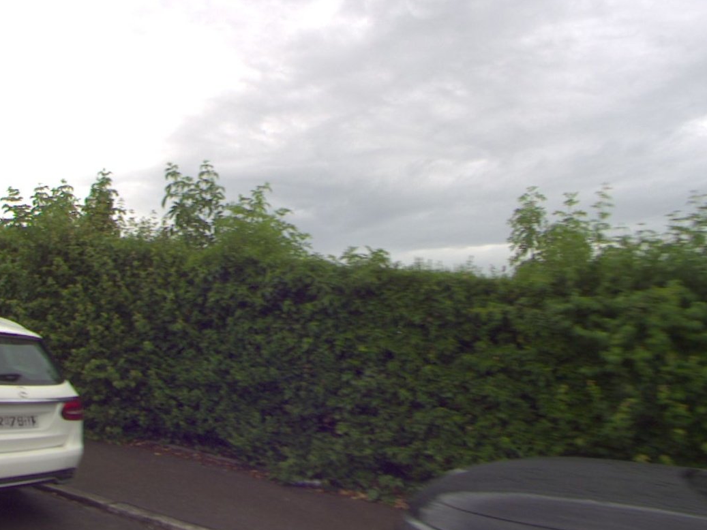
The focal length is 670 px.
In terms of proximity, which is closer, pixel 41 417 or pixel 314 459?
pixel 41 417

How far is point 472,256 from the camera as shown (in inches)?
272

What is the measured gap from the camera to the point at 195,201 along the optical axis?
8555 millimetres

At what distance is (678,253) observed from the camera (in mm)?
6091

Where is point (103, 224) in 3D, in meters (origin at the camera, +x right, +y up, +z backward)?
(-3.43, 0.56, -8.94)

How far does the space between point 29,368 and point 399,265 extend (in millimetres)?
3735

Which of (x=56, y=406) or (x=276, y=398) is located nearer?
(x=56, y=406)

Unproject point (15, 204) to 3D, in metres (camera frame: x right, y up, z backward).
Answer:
(-4.25, 0.77, -8.04)

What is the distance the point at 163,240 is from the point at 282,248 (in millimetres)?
1817

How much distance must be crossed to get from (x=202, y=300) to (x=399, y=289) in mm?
2249

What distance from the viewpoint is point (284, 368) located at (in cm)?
706

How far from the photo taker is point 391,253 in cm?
710

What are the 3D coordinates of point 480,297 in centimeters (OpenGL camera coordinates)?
(114, -30, -651)

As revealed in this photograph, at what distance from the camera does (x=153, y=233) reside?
7916 mm

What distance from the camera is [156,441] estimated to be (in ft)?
24.8

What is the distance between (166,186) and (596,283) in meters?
5.12

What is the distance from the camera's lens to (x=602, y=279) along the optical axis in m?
6.31

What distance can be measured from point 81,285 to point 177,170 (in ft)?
6.10

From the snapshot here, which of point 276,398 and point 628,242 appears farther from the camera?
point 276,398

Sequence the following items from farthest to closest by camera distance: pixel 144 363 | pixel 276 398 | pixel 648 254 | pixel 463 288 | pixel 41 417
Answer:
1. pixel 144 363
2. pixel 276 398
3. pixel 463 288
4. pixel 648 254
5. pixel 41 417

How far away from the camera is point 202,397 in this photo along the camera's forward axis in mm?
7260

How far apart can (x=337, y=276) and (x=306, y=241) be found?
5.14 feet

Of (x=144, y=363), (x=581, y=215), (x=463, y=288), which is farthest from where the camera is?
(x=581, y=215)
